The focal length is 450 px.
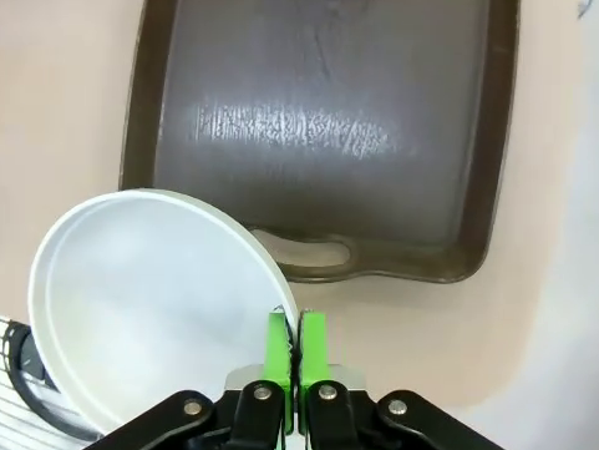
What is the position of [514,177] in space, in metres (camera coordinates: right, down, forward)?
(0.174, -0.037, 0.335)

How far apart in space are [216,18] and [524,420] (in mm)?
1558

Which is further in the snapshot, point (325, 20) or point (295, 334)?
point (325, 20)

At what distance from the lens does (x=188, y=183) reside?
354 mm

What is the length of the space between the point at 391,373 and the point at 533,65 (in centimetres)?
28.4

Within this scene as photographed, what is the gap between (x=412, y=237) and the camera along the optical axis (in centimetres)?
34.7

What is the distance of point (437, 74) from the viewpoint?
1.058 ft

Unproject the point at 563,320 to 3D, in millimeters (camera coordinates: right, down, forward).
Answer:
(847, 311, 1260)

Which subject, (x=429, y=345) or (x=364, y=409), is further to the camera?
(x=429, y=345)

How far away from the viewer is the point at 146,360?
0.607ft

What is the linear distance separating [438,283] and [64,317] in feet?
0.849

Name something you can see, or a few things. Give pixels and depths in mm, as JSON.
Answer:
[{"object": "bowl", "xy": [153, 298], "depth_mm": 177}]

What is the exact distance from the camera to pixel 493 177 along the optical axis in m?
0.316

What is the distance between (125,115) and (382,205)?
0.733ft

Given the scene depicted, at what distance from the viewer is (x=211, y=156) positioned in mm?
348

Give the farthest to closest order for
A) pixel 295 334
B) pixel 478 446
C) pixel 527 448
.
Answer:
pixel 527 448, pixel 295 334, pixel 478 446

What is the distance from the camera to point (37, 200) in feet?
1.218

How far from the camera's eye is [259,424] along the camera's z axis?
0.299ft
